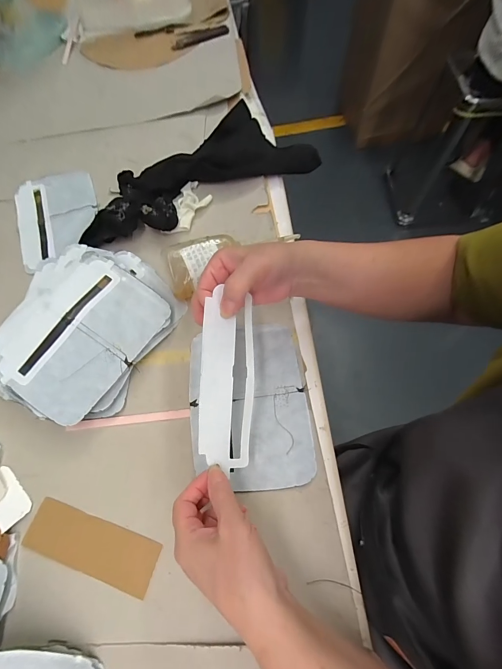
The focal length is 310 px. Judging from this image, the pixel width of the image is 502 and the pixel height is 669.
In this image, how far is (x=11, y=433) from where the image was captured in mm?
338

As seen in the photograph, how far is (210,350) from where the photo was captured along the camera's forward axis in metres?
0.287

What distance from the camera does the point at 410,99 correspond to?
170.6cm

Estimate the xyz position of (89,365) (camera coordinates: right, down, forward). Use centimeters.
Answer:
(-19.3, 4.1, 34.7)

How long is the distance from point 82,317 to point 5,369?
0.105m

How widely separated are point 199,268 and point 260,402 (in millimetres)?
178

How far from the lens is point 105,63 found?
2.221 ft

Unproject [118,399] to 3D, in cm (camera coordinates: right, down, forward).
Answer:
(-16.1, 8.2, 34.9)

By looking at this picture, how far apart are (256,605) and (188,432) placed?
0.190 m

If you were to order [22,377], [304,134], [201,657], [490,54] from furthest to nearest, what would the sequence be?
[304,134]
[490,54]
[22,377]
[201,657]

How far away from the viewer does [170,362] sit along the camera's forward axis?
0.379m

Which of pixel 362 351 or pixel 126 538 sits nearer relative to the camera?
pixel 126 538

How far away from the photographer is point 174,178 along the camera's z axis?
1.641 ft

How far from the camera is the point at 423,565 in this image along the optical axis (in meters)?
0.271

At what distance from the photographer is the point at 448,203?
5.120 feet

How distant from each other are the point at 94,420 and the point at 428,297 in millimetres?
408

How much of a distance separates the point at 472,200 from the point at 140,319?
168.2 cm

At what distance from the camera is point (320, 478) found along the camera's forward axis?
0.300m

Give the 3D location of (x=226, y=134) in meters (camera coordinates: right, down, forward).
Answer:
(-0.044, -0.301, 0.534)

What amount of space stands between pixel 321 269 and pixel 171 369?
207mm

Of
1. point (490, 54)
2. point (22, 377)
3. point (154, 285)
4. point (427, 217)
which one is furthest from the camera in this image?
point (427, 217)

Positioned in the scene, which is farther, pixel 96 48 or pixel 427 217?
pixel 427 217
